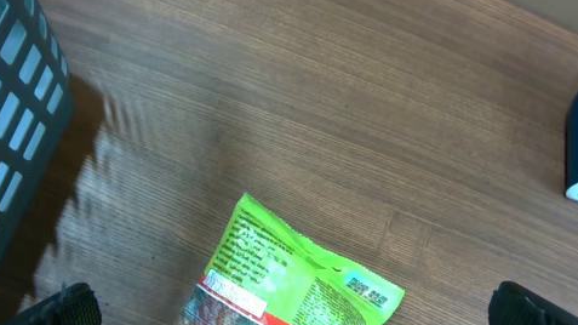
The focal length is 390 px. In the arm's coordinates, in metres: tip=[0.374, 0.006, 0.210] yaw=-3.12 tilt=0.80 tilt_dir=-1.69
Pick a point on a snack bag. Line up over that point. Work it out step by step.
Snack bag: at (286, 306)
Spot straight below the gripper: (254, 302)
Gap right in the image ≈ 0.022 m
Gap up in the image ≈ -0.001 m
Image right, in the arm's axes = (cos(yaw), sin(yaw)) = (cos(-3.12), sin(-3.12)) = (-1.000, -0.022)
Image up, in the arm's axes = (-sin(yaw), cos(yaw)) = (0.022, -1.000)
Move = gap right × image right + gap up × image up = 0.022 × (-1.000, -0.022) + (-0.001) × (0.022, -1.000) = (-0.022, 0.001) m
Goal = tip + move = (0.374, 0.006) + (-0.022, 0.001) = (0.352, 0.007) m
Length of the move = √((-0.022)² + 0.001²) = 0.022 m
Already lined up (within 0.02 m)? 0.022 ≥ 0.02, so no
